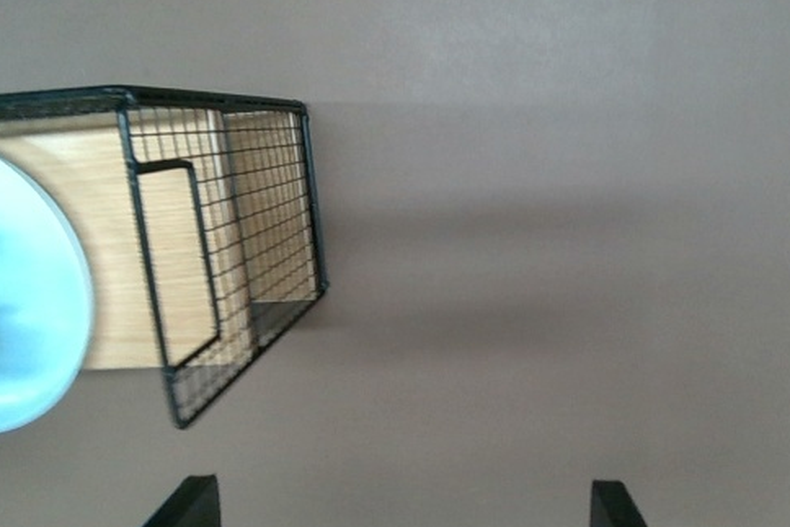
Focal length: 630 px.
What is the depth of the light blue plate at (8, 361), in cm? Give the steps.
Actual size ≈ 16.2 cm
Edges: (9, 165), (9, 429)
Size in pixels = 429 - 165 = 264 px
Distance = focal length · actual size / size in pixels = 630 · 16.2 / 264 = 38.7 cm
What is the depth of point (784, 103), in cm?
46.6
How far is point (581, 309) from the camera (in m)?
0.518
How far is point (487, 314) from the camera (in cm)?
52.6
